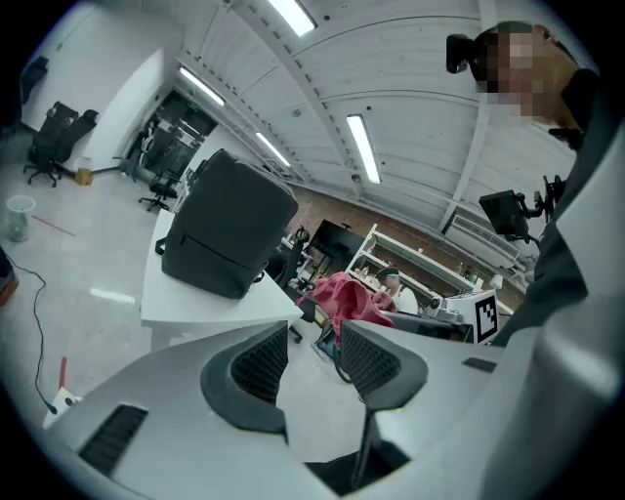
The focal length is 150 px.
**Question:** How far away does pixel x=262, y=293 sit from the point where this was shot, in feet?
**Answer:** 2.0 feet

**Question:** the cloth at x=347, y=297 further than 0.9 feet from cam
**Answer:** no

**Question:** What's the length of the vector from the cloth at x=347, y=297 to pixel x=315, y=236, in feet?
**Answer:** 11.6 feet

